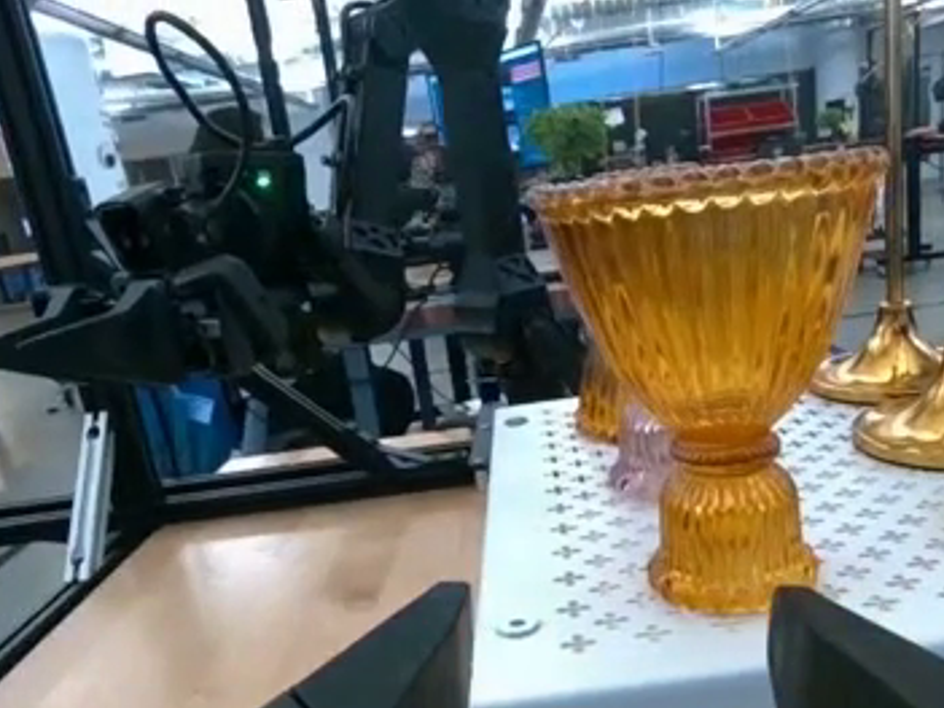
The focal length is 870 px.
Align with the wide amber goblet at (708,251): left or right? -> Right
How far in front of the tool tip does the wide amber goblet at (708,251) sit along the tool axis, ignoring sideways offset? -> Around 6.6 centimeters
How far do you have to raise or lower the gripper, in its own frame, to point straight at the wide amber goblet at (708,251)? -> Up by 3.8 centimeters
